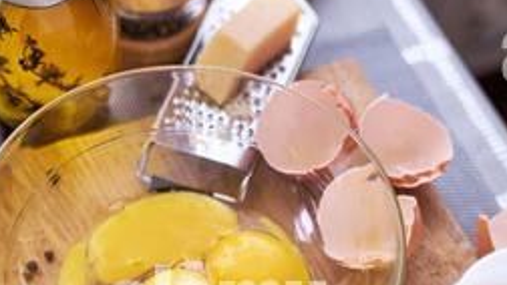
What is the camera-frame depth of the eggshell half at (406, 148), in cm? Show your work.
Opposite edges: (377, 97), (435, 179)
Physical size across the line of sight: about 4.8 cm
Size in pixels = sqrt((435 - 377)^2 + (179 - 97)^2) = 100 px
Focal length: about 1840 px
Distance = focal length * physical size / size in pixels = 1840 * 4.8 / 100 = 88.3 cm
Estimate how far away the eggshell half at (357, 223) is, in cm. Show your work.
Opposite edges: (361, 165), (361, 270)
Physical size across the line of sight: about 4.8 cm
Size in pixels = 270 - 165 = 105 px
Distance = focal length * physical size / size in pixels = 1840 * 4.8 / 105 = 84.1 cm
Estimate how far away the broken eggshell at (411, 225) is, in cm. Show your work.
Opposite edges: (402, 194), (412, 254)
Physical size across the line of sight: about 2.8 cm
Size in pixels = sqrt((412 - 402)^2 + (254 - 194)^2) = 61 px
Distance = focal length * physical size / size in pixels = 1840 * 2.8 / 61 = 84.5 cm
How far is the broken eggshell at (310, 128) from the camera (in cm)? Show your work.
Opposite edges: (255, 128), (353, 128)
Physical size across the line of sight: about 4.6 cm
Size in pixels = 353 - 255 = 98 px
Distance = focal length * physical size / size in pixels = 1840 * 4.6 / 98 = 86.4 cm
